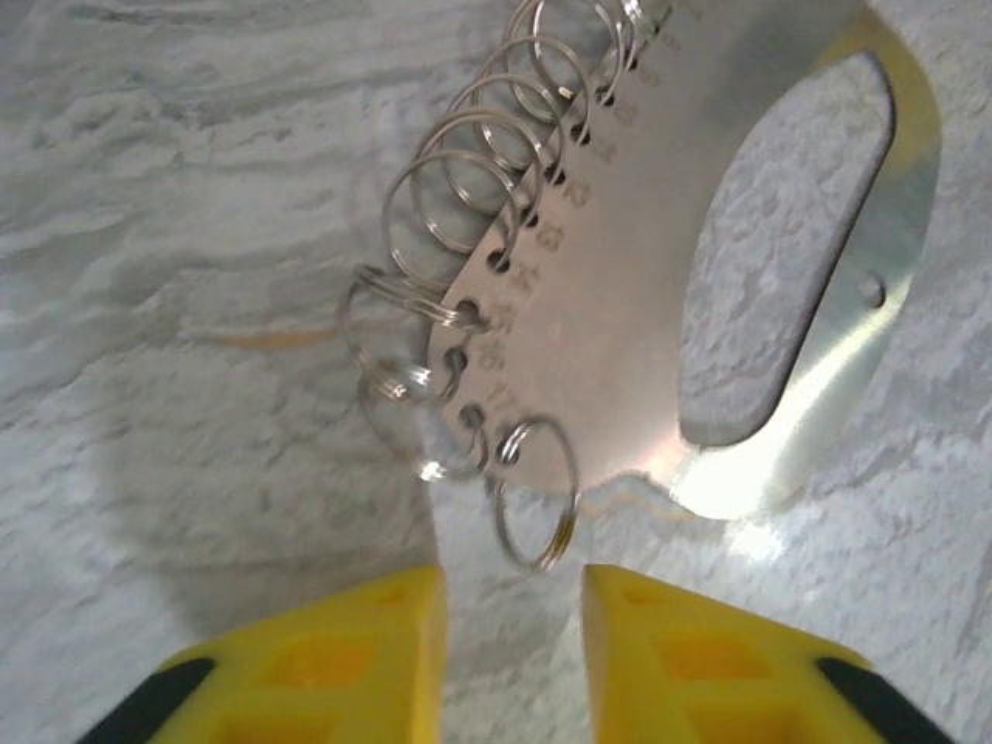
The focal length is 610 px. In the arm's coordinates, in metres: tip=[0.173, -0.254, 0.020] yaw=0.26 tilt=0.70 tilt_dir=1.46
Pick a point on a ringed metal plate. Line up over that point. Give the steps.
Ringed metal plate: pixel (589, 264)
Where the gripper would land: (501, 595)
Offset right in the image: about 0.016 m
Offset up in the image: about 0.057 m
Image right, in the arm's axes = (cos(yaw), sin(yaw)) = (cos(0.26), sin(0.26)) = (0.966, 0.257)
Image up, in the arm's axes = (-sin(yaw), cos(yaw)) = (-0.257, 0.966)
Move = offset right * image right + offset up * image up = 0.016 * (0.966, 0.257) + 0.057 * (-0.257, 0.966) = (0.001, 0.059) m
Goal = tip + move = (0.173, -0.254) + (0.001, 0.059) = (0.174, -0.195) m
Length of the move = sqrt(0.001^2 + 0.059^2) = 0.059 m
Already lined up (within 0.02 m)? 0.059 >= 0.02, so no
